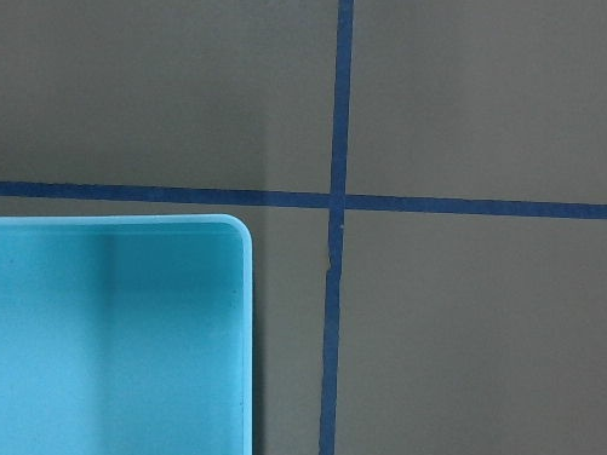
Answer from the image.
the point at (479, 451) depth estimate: 0.386 metres
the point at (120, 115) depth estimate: 0.381 metres
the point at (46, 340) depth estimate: 0.380 metres
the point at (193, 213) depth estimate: 0.383 metres
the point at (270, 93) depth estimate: 0.381 metres
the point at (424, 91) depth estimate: 0.382 metres
